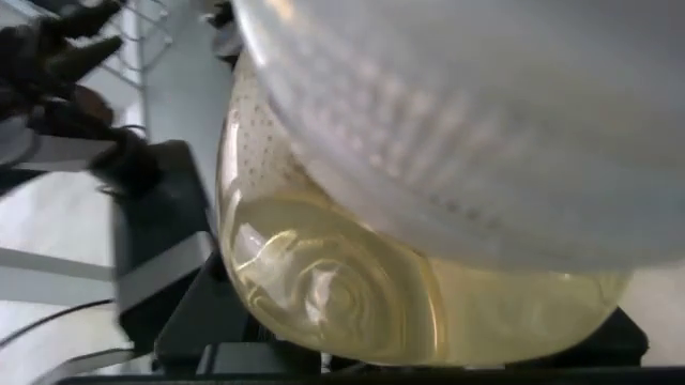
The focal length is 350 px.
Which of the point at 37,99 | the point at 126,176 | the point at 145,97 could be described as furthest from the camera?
the point at 145,97

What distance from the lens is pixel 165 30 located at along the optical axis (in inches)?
113.40

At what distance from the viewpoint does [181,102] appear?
2.296 meters

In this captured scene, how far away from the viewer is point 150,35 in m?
2.981

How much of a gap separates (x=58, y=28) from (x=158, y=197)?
23.5 centimetres

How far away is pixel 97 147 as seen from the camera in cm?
45.4

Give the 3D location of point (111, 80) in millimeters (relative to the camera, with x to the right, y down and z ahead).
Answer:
(-1668, -826, 2531)

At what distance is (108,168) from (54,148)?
0.211ft

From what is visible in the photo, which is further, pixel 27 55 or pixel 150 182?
pixel 150 182

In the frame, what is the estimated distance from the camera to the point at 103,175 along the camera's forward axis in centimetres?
47.2

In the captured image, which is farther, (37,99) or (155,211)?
(155,211)

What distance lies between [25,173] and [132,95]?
2.603 m

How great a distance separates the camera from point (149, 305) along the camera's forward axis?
0.422 m

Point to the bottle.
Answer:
(353, 289)

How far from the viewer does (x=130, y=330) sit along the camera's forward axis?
412 mm

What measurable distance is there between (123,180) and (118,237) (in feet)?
0.268

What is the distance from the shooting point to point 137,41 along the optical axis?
120.08 inches

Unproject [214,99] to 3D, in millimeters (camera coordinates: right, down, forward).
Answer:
(-765, -568, 2112)
